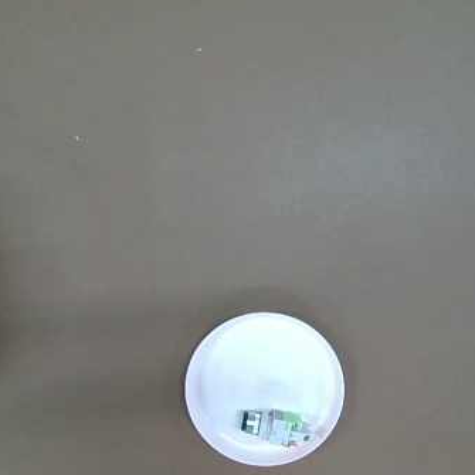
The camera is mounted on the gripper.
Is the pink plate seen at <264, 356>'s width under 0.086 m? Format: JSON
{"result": false}

